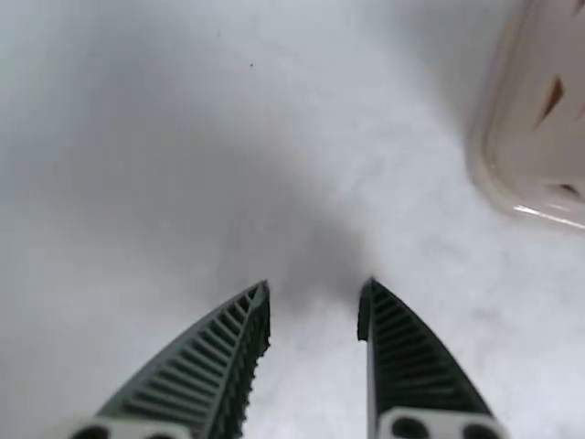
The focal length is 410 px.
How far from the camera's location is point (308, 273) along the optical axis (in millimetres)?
136

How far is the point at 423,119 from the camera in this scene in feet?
0.421

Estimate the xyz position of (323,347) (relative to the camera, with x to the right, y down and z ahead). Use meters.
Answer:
(0.013, 0.045, 0.140)

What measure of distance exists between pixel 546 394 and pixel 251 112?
0.135 meters

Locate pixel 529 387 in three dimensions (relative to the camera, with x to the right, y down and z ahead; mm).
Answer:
(82, 58, 139)

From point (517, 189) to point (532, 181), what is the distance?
0.051ft

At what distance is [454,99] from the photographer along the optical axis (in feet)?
0.418

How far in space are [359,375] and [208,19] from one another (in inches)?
4.84

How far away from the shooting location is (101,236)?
0.136m

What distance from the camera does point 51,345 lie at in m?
0.142

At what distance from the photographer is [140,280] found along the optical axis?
0.452 feet

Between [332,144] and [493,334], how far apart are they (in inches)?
3.22

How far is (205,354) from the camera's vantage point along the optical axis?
9.2 cm

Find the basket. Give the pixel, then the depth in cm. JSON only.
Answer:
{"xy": [539, 110], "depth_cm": 9.8}

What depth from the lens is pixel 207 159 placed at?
131 millimetres
